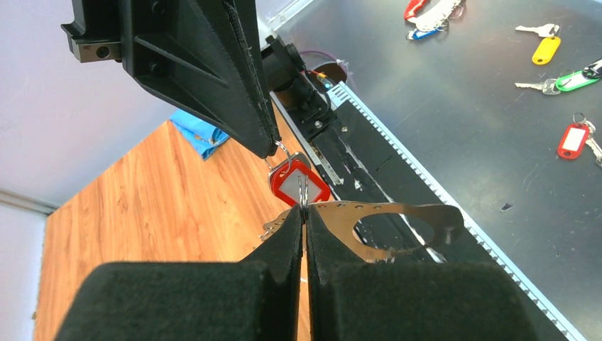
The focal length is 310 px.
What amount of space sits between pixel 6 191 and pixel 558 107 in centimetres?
119.2

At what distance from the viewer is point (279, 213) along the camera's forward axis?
51.3 cm

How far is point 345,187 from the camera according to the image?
479mm

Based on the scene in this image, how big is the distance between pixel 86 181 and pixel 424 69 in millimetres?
929

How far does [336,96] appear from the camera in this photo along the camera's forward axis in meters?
0.566

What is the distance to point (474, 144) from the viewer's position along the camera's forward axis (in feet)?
1.372

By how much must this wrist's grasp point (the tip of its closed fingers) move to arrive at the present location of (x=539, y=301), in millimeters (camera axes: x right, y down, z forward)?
(245, 116, 169)

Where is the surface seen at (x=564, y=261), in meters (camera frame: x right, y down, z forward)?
(0.276, 0.093, 0.324)

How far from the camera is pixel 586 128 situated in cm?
36.6

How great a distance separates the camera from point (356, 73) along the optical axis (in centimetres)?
57.0

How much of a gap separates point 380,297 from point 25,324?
957 millimetres

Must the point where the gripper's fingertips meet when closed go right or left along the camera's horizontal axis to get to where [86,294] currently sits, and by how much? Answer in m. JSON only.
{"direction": "left", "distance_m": 0.023}

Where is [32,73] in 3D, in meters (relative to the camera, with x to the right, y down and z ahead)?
(-0.581, -0.212, 0.642)

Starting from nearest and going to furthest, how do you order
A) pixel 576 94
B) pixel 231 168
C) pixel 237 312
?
1. pixel 237 312
2. pixel 576 94
3. pixel 231 168

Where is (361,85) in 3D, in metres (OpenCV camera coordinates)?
(0.100, -0.159, 0.552)

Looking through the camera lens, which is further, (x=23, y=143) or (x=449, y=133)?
(x=23, y=143)

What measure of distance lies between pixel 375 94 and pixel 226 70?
43.6 centimetres

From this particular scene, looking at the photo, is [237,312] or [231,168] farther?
[231,168]

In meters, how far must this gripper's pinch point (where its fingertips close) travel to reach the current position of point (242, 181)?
0.445

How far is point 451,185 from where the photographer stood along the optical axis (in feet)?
1.339

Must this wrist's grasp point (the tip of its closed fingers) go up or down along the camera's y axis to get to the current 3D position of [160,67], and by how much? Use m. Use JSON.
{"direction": "up", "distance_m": 0.071}

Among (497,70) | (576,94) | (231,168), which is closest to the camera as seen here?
(576,94)

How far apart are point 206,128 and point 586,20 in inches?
25.99

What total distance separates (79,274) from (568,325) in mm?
852

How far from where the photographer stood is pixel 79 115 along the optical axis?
74.0 cm

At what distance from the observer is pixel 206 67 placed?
13.7 centimetres

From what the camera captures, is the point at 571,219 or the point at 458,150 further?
the point at 458,150
